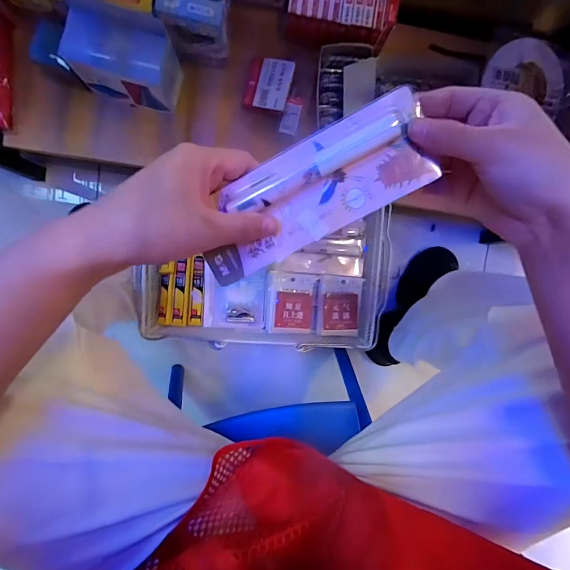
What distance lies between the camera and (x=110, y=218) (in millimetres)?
200

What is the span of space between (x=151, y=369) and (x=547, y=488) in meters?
0.64

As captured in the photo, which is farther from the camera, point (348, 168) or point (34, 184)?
point (34, 184)

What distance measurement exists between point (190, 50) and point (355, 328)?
0.47m

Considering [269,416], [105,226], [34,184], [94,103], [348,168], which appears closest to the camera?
[105,226]

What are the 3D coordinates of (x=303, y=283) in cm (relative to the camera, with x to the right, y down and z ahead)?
(2.9, 0.0, 57.9)

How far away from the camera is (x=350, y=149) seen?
0.23 m

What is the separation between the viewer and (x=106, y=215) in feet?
0.66

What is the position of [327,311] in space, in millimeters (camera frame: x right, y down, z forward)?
(68, 43, 572)

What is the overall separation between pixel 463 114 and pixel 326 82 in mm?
402

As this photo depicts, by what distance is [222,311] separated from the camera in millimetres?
593

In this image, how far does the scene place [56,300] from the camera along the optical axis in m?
0.21

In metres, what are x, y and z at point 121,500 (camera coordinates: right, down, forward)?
(-0.139, 0.184, 0.299)

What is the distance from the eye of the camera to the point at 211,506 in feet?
1.14

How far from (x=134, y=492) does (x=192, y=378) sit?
0.42 meters

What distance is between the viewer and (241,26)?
577 millimetres

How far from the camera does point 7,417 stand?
0.25 meters

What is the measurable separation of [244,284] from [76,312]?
0.855 feet

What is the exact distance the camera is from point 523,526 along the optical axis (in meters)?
0.29

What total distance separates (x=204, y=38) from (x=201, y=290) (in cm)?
35.0

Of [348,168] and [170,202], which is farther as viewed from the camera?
[348,168]

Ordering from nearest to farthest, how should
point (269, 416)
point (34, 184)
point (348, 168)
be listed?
1. point (348, 168)
2. point (269, 416)
3. point (34, 184)

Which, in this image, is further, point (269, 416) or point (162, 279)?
point (162, 279)
